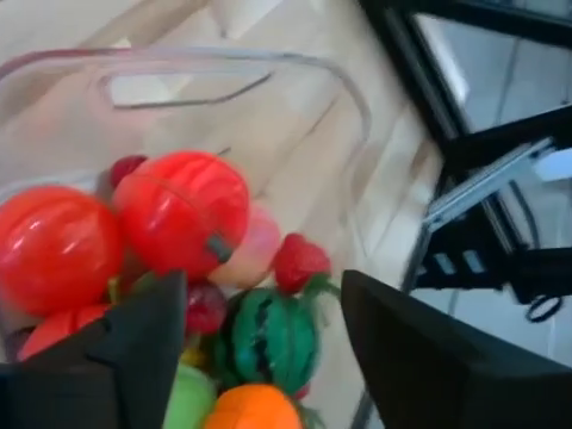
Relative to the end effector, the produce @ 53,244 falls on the left.
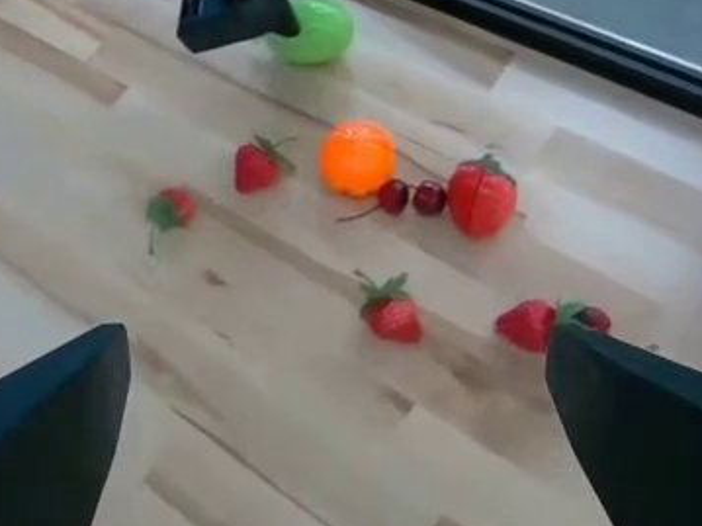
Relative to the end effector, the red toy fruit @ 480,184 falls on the right.
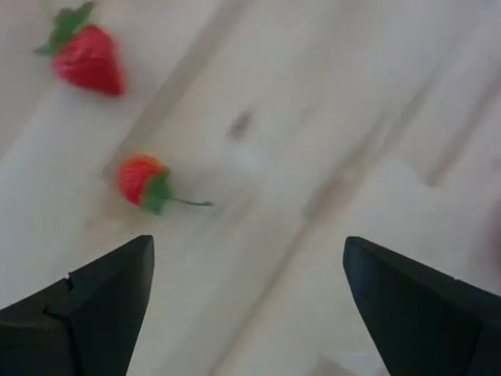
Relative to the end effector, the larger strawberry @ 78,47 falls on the left.
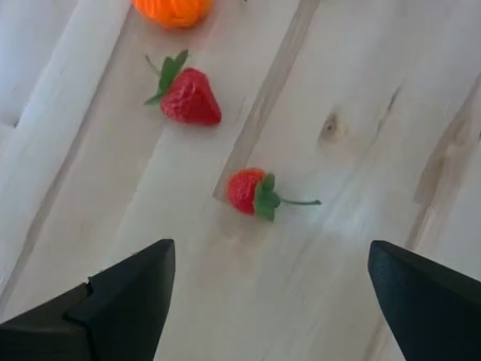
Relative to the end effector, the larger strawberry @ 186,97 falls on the left.
